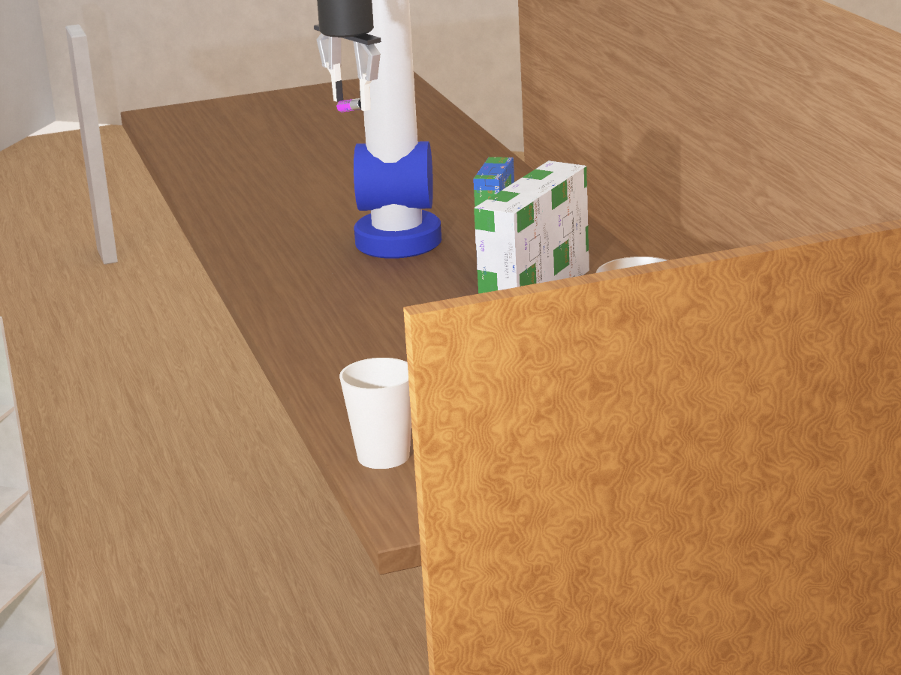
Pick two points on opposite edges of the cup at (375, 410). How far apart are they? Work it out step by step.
Actual span ≈ 13.0 cm
Opposite edges: (372, 358), (380, 468)
Span in pixels = √((380 − 372)² + (468 − 358)²) = 110 px
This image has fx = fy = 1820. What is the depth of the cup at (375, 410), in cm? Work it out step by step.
Depth = focal length × actual span ÷ span in pixels = 1820 × 13.0 ÷ 110 = 215.1 cm
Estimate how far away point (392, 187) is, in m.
2.715
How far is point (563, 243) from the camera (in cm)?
257.2
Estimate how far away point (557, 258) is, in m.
2.564
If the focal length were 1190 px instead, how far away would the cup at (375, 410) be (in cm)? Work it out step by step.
Depth = focal length × actual span ÷ span in pixels = 1190 × 13.0 ÷ 110 = 140.6 cm
